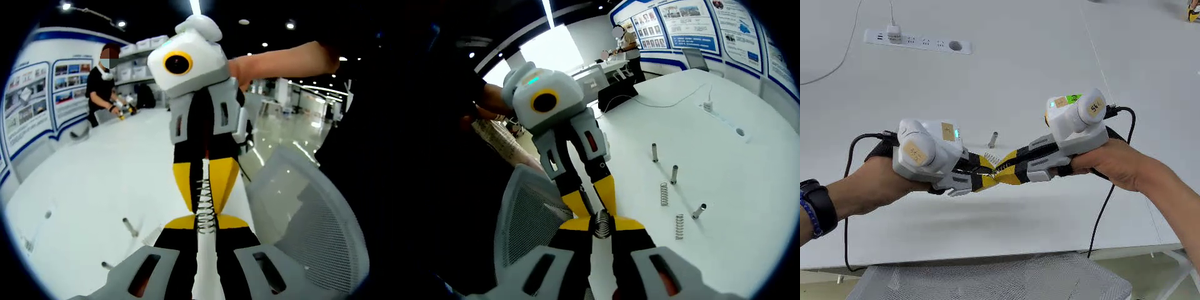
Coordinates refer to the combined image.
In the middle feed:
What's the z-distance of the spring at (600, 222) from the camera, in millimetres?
about 107 mm
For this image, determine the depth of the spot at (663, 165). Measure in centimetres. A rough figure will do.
about 31 cm
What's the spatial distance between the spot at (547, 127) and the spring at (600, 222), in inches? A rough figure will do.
about 5 in
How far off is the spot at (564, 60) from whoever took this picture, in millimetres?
about 3271 mm
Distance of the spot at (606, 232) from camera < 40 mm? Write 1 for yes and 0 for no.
0
